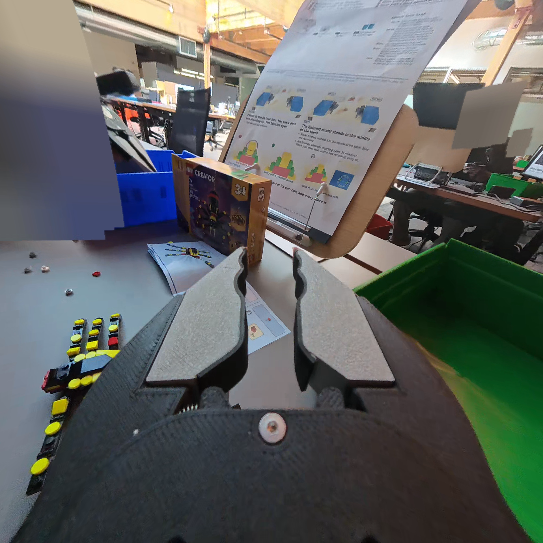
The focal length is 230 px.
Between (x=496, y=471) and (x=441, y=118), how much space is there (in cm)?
156.6

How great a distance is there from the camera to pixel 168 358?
2.71 inches

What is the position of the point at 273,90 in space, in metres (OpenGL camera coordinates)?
(0.003, 0.334, -0.419)

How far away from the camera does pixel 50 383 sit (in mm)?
185

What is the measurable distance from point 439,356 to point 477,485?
0.301 meters

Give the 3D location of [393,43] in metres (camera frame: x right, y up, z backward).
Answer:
(0.180, 0.336, -0.335)

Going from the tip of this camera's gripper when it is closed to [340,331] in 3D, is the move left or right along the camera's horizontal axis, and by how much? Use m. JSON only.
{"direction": "right", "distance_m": 0.024}

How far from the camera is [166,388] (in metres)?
0.062

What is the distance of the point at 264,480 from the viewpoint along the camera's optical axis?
0.042 metres

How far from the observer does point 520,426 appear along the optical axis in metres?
0.227

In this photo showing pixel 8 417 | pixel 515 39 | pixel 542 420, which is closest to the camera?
pixel 8 417

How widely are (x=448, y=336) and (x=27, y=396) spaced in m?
0.467

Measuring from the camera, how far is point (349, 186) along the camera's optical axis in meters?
0.336

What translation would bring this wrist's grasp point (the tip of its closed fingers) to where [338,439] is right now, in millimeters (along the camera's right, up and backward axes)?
(14, -50, 105)

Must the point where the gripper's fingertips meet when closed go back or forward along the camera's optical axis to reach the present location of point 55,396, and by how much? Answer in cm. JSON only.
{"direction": "forward", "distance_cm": 4.2}

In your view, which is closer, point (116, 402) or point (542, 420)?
point (116, 402)

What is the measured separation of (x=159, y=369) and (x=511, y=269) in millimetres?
425

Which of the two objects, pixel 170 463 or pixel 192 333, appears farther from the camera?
pixel 192 333

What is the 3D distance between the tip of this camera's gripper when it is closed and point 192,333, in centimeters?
8.8

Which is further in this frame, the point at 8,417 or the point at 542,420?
the point at 542,420

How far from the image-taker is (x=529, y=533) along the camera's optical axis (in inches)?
5.30

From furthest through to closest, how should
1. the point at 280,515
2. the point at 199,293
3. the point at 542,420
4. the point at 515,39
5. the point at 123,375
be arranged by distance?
the point at 515,39, the point at 542,420, the point at 199,293, the point at 123,375, the point at 280,515

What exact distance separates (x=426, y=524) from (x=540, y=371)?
0.409 m

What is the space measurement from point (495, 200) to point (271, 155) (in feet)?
4.936

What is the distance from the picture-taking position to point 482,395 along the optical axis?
25.0 cm

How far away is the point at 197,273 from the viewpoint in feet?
1.110

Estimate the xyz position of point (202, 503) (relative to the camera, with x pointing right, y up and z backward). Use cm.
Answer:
(-1.2, -4.1, -4.0)
